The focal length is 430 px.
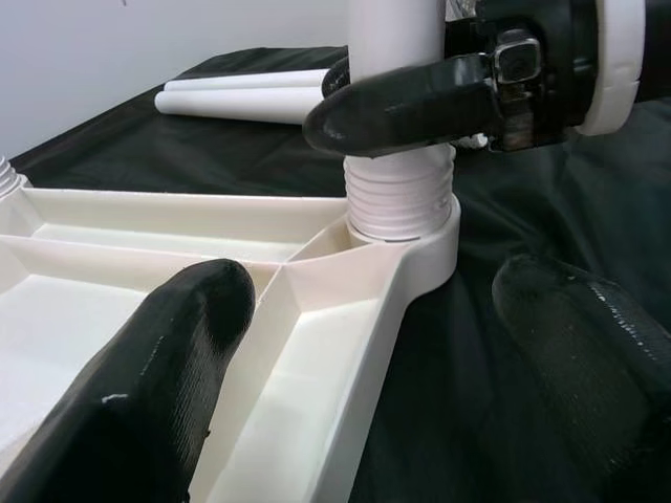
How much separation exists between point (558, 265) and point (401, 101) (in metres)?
0.070

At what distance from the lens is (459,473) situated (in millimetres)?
138

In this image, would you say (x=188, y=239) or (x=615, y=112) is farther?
(x=188, y=239)

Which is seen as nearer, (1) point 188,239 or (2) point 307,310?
(2) point 307,310

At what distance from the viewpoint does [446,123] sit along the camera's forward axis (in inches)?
5.14

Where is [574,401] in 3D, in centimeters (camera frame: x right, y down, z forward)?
(4.0, 2.6, 7.3)

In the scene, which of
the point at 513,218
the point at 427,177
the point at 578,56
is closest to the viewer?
the point at 578,56

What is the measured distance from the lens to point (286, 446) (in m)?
0.146

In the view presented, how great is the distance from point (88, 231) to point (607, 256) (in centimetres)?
30.8

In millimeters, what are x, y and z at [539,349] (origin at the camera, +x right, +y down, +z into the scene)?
(38, 19, 82)

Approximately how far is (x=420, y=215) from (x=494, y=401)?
7.6 cm

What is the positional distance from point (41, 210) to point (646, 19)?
1.131ft

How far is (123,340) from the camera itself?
0.064m

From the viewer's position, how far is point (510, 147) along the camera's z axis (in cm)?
13.8

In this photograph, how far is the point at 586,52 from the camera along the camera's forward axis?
118mm

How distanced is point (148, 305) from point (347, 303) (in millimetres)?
122

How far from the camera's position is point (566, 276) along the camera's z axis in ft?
0.254

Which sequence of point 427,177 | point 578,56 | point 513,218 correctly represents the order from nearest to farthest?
point 578,56, point 427,177, point 513,218

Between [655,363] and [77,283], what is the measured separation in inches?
10.89

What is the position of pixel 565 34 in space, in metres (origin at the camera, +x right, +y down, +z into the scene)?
(0.061, -0.059, 0.117)

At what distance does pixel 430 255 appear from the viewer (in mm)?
185

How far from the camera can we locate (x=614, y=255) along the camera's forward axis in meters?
0.197
